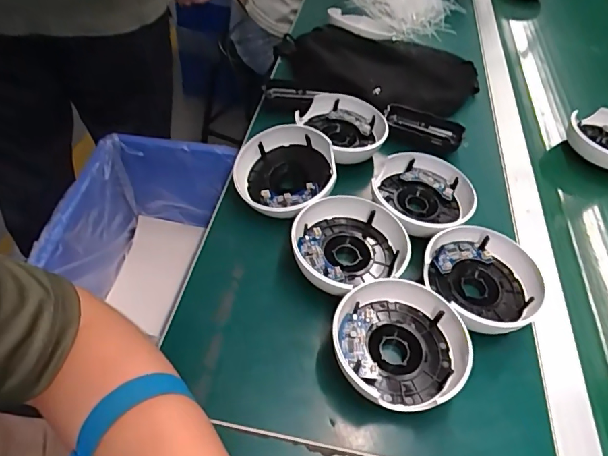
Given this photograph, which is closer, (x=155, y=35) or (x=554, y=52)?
(x=155, y=35)

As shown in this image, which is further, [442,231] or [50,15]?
[50,15]

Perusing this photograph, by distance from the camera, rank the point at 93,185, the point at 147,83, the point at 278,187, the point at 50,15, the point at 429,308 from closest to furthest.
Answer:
1. the point at 429,308
2. the point at 278,187
3. the point at 50,15
4. the point at 93,185
5. the point at 147,83

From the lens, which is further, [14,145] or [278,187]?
[14,145]

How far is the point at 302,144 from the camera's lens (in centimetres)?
55.0

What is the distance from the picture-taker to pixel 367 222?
0.49 meters

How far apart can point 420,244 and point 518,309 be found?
114 millimetres

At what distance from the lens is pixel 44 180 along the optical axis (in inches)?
33.21

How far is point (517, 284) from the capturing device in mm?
473

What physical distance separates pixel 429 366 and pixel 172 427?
0.22 metres

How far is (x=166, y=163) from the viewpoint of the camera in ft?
2.69

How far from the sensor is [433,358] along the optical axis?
1.328ft

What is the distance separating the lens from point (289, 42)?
2.493ft

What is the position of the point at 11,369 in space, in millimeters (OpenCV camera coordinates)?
(-187, 91, 290)

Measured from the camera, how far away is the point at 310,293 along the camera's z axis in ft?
1.47

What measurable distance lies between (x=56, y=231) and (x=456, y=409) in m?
0.57

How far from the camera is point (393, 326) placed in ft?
1.38

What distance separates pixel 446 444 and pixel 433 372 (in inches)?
2.24

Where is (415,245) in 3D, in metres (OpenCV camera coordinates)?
(0.120, 0.019, 0.488)

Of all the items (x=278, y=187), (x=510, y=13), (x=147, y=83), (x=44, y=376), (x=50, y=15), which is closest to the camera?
(x=44, y=376)

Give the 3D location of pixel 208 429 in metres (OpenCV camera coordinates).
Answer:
(-0.065, 0.136, 0.307)

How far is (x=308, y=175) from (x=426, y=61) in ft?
1.01

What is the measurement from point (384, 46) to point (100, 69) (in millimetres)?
558
